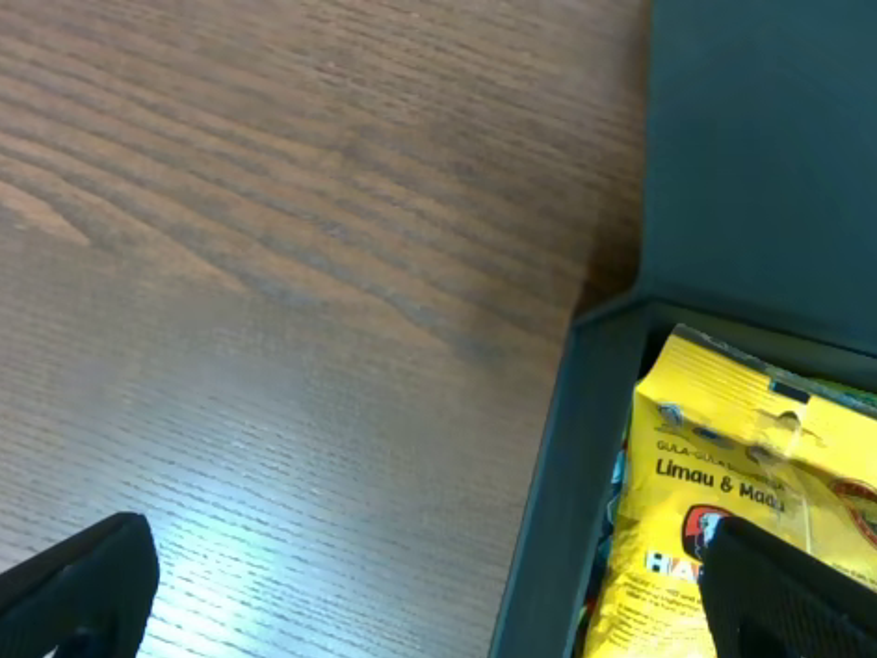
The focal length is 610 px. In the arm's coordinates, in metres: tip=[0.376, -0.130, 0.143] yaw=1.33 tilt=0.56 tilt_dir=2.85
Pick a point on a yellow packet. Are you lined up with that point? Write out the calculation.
Yellow packet: at (773, 486)
Going straight down, the gripper lands at: (412, 456)
Offset right in the image ≈ 0.112 m
Offset up in the image ≈ -0.003 m
Image right, in the arm's axes = (cos(yaw), sin(yaw)) = (cos(1.33), sin(1.33)) = (0.238, 0.971)
Image up, in the arm's axes = (-sin(yaw), cos(yaw)) = (-0.971, 0.238)
Move = offset right × image right + offset up × image up = 0.112 × (0.238, 0.971) + (-0.003) × (-0.971, 0.238) = (0.030, 0.108) m
New position = tip + move = (0.376, -0.130) + (0.030, 0.108) = (0.406, -0.022) m
Distance to move = √(0.030² + 0.108²) = 0.112 m
Lined up (within 0.02 m)? 0.112 ≥ 0.02, so no
